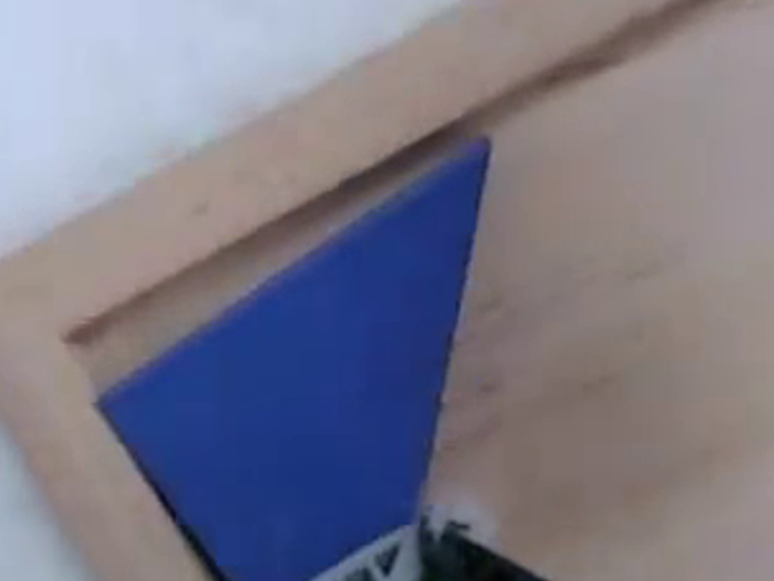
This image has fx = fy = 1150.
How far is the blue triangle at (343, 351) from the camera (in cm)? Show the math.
True size ~ 2.7 cm
Opposite edges: (286, 268), (427, 472)
Size in pixels = sqrt((427 - 286)**2 + (472 - 268)**2) = 248 px
Depth = focal length * true size / size in pixels = 1150 * 2.7 / 248 = 12.5 cm
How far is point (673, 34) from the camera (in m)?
0.122
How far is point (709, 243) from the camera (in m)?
0.125
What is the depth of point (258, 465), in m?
0.124
